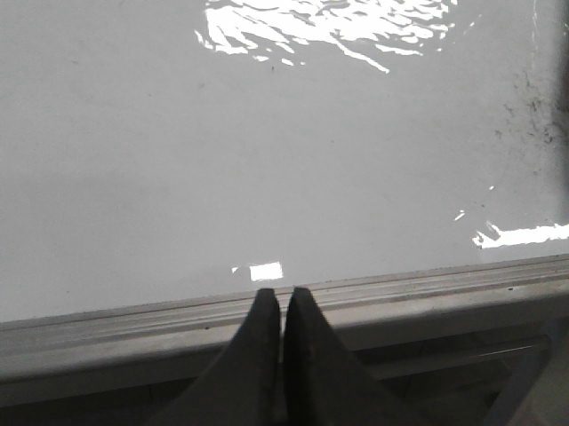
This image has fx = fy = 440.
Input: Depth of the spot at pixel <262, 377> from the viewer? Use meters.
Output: 0.073 meters.
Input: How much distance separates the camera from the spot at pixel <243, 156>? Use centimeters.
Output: 16.7 centimeters.
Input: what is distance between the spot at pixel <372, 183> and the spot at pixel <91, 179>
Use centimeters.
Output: 10.6 centimeters.
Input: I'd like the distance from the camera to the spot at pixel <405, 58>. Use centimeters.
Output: 18.7 centimeters.
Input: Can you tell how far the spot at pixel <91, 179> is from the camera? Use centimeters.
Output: 15.4 centimeters.
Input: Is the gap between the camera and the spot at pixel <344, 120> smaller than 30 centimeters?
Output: Yes.
